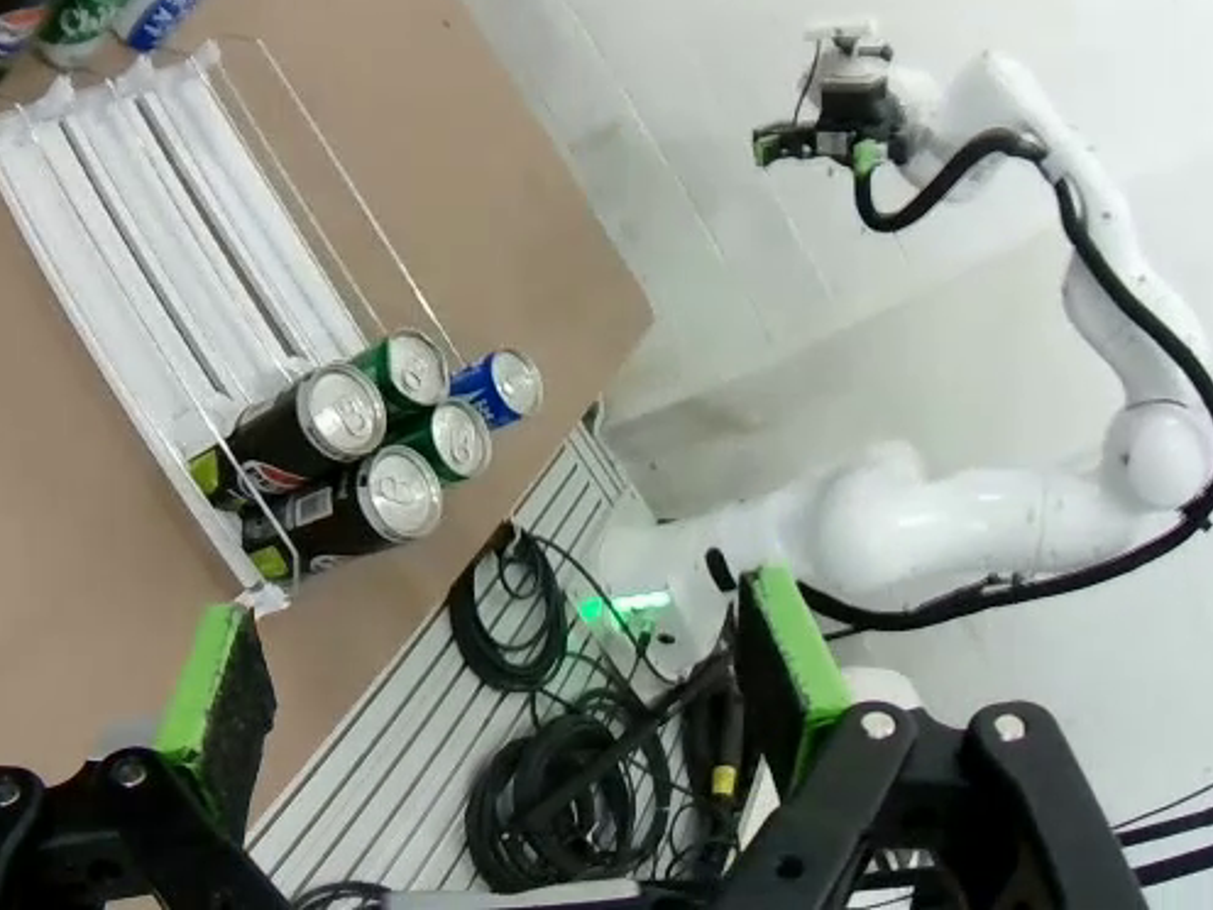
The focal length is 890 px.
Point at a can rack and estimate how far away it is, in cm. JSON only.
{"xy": [182, 250], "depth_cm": 60.1}
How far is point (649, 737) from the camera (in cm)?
96.4
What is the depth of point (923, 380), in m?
1.96
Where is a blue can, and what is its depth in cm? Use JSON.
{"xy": [505, 385], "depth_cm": 60.4}
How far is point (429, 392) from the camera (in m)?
0.54
